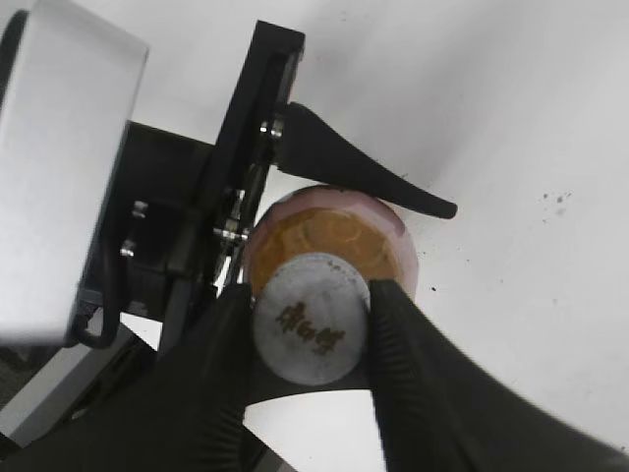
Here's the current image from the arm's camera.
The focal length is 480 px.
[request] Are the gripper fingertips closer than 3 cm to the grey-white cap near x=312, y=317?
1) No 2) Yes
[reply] 2
